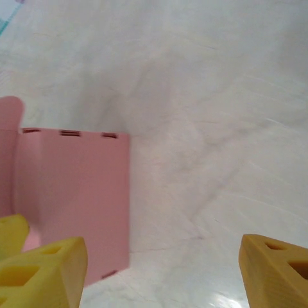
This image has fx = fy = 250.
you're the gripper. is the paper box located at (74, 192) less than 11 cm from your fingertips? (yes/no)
No
